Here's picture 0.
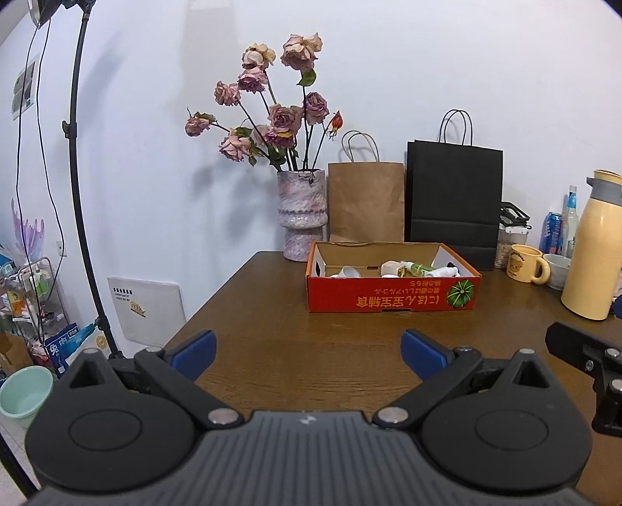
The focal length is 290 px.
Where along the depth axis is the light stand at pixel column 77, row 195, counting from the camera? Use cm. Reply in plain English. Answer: The depth of the light stand at pixel column 77, row 195 is 58.1 centimeters.
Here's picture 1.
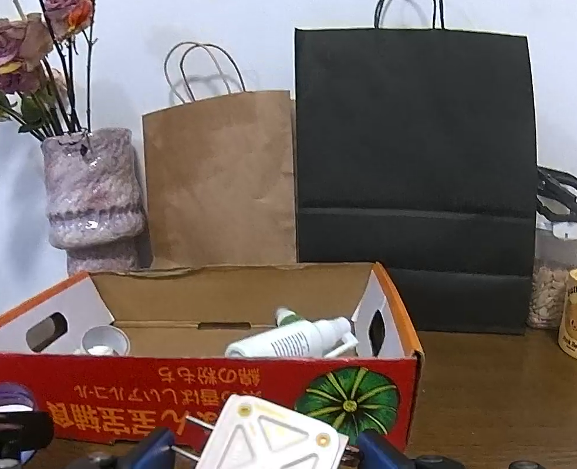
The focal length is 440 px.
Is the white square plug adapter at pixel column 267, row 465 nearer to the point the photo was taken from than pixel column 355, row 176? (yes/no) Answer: Yes.
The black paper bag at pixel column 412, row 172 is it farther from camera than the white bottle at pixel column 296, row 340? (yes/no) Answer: Yes.
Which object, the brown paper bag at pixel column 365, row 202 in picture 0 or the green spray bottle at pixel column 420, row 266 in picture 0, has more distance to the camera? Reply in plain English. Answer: Of the brown paper bag at pixel column 365, row 202 in picture 0 and the green spray bottle at pixel column 420, row 266 in picture 0, the one sitting further away is the brown paper bag.
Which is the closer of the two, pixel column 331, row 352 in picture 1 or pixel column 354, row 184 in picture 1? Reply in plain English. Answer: Looking at pixel column 331, row 352 in picture 1 and pixel column 354, row 184 in picture 1, what sits nearer the lens is pixel column 331, row 352 in picture 1.
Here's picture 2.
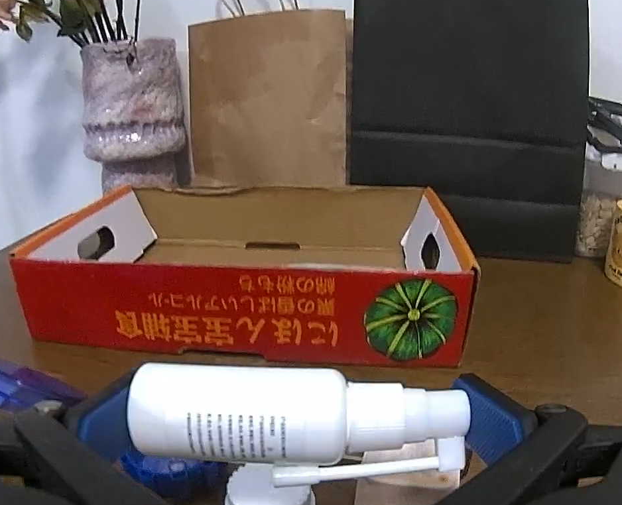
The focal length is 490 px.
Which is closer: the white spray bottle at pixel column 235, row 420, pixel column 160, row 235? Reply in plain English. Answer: Out of the white spray bottle at pixel column 235, row 420 and pixel column 160, row 235, closest to the camera is the white spray bottle at pixel column 235, row 420.
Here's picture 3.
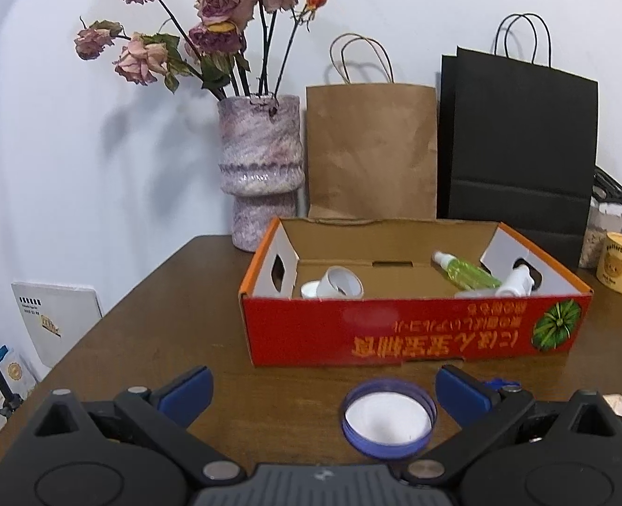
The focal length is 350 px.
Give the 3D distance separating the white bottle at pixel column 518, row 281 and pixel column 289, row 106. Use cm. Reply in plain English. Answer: The segment joining the white bottle at pixel column 518, row 281 and pixel column 289, row 106 has a length of 37.8 centimeters.
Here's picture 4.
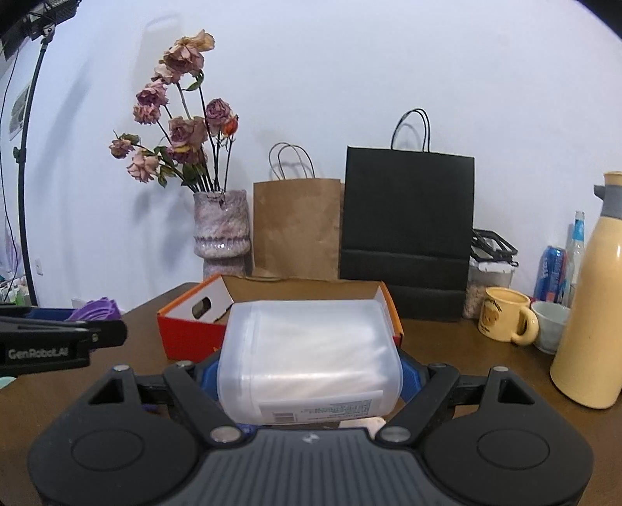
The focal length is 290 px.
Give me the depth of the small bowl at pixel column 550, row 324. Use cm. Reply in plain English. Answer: The small bowl at pixel column 550, row 324 lies at roughly 36.0 centimeters from the camera.
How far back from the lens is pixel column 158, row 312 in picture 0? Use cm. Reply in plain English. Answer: Relative to the camera, pixel column 158, row 312 in picture 0 sits at a depth of 106.6 centimeters.
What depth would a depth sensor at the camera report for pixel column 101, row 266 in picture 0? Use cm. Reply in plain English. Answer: The z-distance from the camera to pixel column 101, row 266 in picture 0 is 107.0 centimeters.
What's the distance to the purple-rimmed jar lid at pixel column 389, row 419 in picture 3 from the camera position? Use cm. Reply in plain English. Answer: The picture puts the purple-rimmed jar lid at pixel column 389, row 419 in picture 3 at a depth of 22.7 centimeters.
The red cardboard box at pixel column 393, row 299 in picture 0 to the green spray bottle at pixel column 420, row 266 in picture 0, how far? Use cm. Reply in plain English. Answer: Going straight from the red cardboard box at pixel column 393, row 299 in picture 0 to the green spray bottle at pixel column 420, row 266 in picture 0 covers 18.9 centimeters.
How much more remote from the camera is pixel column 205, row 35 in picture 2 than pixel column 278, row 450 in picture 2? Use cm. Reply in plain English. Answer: From the viewpoint, pixel column 205, row 35 in picture 2 is farther than pixel column 278, row 450 in picture 2 by approximately 45.5 centimeters.
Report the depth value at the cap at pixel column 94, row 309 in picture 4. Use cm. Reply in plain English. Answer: The picture puts the cap at pixel column 94, row 309 in picture 4 at a depth of 17.8 centimeters.
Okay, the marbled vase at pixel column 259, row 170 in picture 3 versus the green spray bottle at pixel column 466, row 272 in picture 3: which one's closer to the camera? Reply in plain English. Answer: Between the marbled vase at pixel column 259, row 170 in picture 3 and the green spray bottle at pixel column 466, row 272 in picture 3, the one closer to the camera is the green spray bottle.
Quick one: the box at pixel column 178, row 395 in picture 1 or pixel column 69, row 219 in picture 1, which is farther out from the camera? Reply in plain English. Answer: Between the box at pixel column 178, row 395 in picture 1 and pixel column 69, row 219 in picture 1, the one that lies farther from the camera is pixel column 69, row 219 in picture 1.
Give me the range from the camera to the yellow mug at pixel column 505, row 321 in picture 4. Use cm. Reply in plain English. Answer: The yellow mug at pixel column 505, row 321 in picture 4 lies at roughly 42.6 centimeters from the camera.
